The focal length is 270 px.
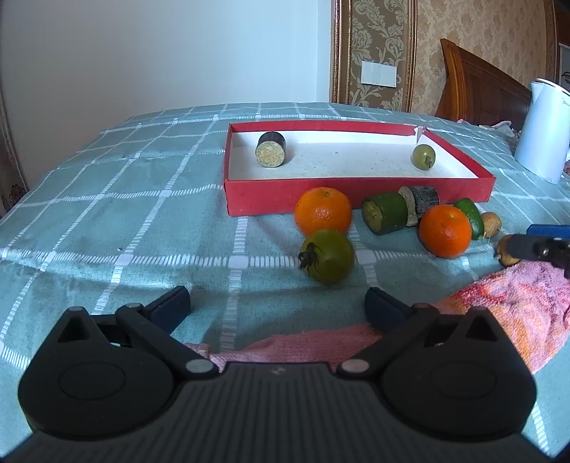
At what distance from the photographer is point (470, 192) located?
0.242 meters

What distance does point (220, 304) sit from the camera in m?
0.150

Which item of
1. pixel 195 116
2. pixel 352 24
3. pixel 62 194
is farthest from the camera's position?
pixel 352 24

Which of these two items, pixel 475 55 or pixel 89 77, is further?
pixel 475 55

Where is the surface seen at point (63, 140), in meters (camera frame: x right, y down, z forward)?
(-0.784, -0.309, 0.701)

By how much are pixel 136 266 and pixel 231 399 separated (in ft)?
0.507

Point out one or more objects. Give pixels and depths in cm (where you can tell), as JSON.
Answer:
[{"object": "white floor", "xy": [350, 159], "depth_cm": 32.7}, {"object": "dark stalk", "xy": [309, 256], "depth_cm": 15.4}, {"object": "white kettle", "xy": [543, 130]}, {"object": "teal checked cloth", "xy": [125, 214], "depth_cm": 23.0}, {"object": "green cut cylinder", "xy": [385, 217], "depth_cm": 19.2}, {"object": "small round green fruit", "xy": [424, 156], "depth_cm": 30.1}]

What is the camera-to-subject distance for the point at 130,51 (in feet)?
2.082

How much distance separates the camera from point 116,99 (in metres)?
0.711

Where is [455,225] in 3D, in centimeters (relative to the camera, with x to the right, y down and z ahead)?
(13.3, 0.0, 16.7)

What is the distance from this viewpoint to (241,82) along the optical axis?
81.7 cm

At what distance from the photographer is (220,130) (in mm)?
441

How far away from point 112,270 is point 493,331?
0.224 m

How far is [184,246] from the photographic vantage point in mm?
193

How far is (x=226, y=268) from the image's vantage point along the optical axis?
17.6 centimetres

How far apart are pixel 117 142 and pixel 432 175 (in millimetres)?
543

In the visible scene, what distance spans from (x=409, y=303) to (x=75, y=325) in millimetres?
176
